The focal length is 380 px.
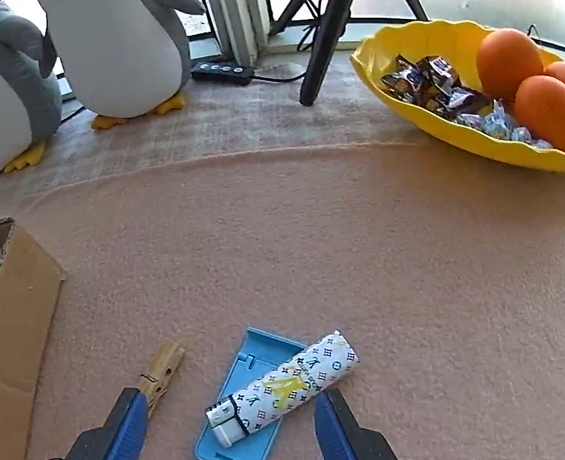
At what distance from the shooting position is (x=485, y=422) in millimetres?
166

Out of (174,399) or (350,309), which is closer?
(174,399)

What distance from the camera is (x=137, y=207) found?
0.280 metres

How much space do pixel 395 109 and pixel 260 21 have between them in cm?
19.9

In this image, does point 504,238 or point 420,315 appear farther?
point 504,238

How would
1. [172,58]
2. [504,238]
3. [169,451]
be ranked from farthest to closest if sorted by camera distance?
[172,58]
[504,238]
[169,451]

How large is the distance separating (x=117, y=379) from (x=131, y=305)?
5.0 centimetres

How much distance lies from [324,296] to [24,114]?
0.351 m

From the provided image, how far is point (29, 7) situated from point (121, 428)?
17.60 inches

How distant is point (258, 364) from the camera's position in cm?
19.4

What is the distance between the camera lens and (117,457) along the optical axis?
0.073 m

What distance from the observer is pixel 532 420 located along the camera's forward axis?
0.531ft

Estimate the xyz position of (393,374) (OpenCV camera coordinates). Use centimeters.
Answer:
(6.2, 7.5, 18.8)

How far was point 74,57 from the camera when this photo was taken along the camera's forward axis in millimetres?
296

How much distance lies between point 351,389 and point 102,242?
0.204 meters

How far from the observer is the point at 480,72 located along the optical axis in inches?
12.58

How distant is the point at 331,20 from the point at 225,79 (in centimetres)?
13.7

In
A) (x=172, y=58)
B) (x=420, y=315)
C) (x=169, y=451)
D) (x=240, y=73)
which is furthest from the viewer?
(x=240, y=73)

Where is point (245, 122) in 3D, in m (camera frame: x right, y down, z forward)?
(-0.031, -0.098, 0.332)

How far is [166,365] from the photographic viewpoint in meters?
0.189

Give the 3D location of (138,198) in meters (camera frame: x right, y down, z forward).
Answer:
(-0.113, -0.028, 0.286)

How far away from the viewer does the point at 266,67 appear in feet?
1.287

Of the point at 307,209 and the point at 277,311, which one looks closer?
the point at 277,311
